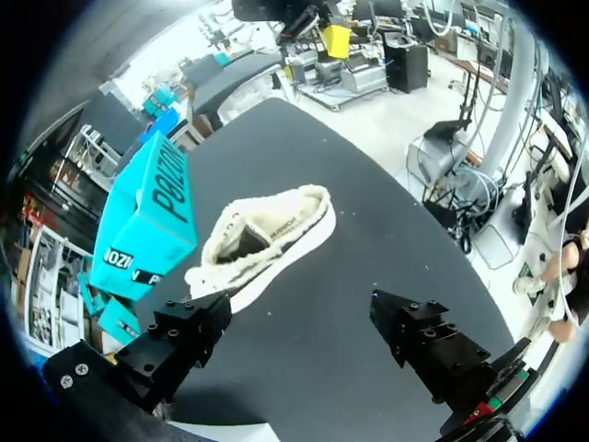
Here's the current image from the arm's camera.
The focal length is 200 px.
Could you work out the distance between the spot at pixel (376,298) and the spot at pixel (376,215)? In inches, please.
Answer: 7.8 in
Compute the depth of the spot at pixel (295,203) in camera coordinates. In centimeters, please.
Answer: 28.4 cm
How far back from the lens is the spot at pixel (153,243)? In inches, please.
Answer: 11.1 in
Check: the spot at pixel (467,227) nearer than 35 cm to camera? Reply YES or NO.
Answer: NO
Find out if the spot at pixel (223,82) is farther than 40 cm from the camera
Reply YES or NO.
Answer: YES
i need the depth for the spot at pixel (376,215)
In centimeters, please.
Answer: 27.7 cm
